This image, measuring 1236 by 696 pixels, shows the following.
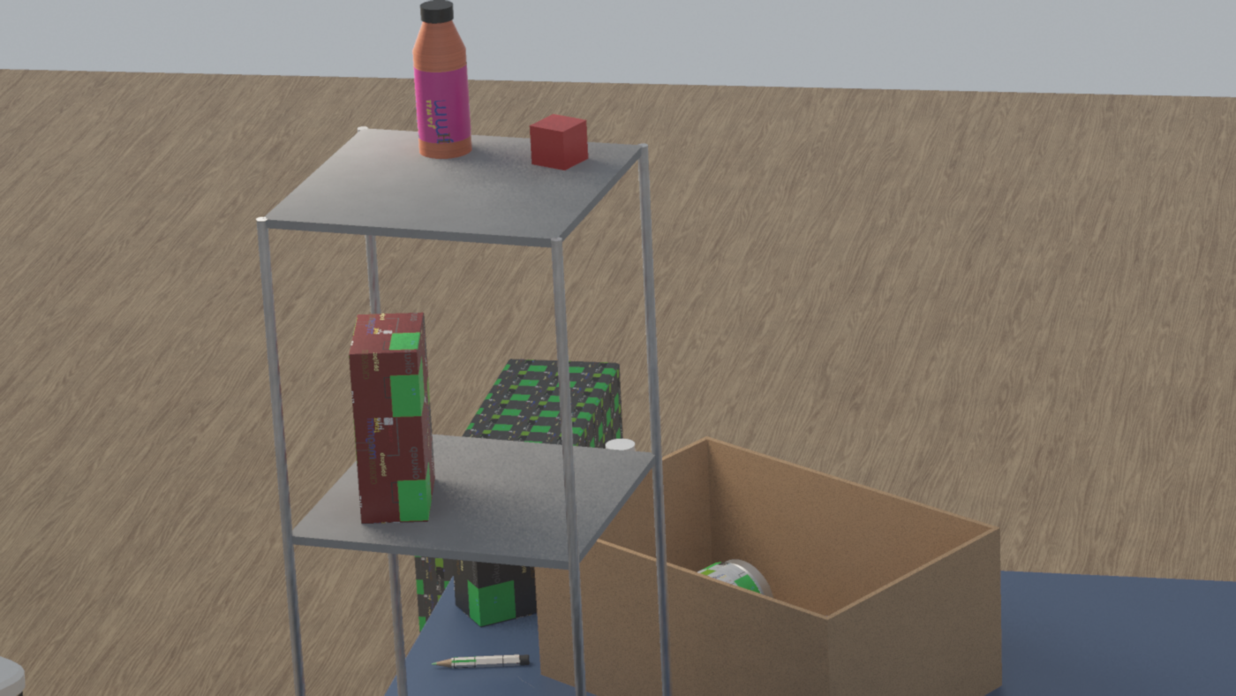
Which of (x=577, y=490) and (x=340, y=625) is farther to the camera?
(x=340, y=625)

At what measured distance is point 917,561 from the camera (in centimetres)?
418.4

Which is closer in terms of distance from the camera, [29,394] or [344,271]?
[29,394]

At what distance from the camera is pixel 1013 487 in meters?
6.875

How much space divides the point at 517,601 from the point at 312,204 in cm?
74.9

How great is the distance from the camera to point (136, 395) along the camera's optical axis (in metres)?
7.416

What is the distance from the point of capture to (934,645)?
13.330 feet

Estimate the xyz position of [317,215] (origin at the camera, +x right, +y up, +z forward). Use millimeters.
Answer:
(-263, 115, 3701)

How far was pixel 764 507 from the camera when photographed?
14.142 ft

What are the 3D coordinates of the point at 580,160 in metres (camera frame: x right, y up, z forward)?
(-0.034, 0.168, 3.800)

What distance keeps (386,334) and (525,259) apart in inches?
163.65

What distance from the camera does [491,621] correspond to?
4343 millimetres

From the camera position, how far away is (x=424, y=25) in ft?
12.460

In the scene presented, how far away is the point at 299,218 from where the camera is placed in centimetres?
369.6

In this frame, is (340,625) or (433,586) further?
(340,625)

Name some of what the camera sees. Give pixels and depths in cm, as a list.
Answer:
- box (392, 418): 378.8 cm
- block (559, 141): 377.5 cm

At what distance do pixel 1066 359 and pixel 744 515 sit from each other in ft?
10.225

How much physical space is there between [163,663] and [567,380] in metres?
2.853
